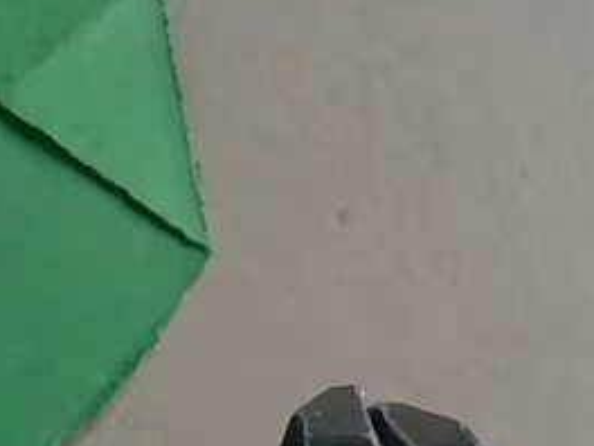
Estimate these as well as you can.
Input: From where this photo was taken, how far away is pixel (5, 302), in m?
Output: Approx. 0.127 meters
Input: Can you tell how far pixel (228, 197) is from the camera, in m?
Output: Approx. 0.142 meters
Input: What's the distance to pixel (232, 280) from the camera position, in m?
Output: Approx. 0.132 meters
